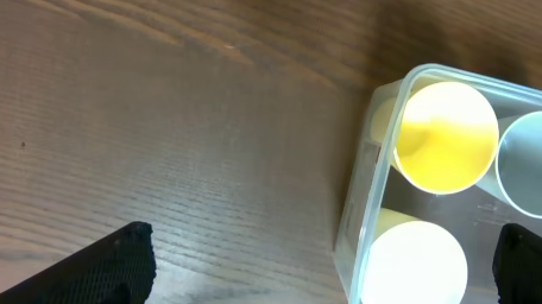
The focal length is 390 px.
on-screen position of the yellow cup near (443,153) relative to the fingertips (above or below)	above
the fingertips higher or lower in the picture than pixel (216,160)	lower
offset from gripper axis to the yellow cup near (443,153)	right by 4.0 inches, down by 3.9 inches
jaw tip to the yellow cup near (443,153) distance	9.5 inches
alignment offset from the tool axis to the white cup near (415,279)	right by 2.5 inches, down by 5.7 inches
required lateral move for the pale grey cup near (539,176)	right
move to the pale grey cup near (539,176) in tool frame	right by 7.0 inches, down by 4.5 inches, forward by 7.3 inches
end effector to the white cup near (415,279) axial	4.3 inches
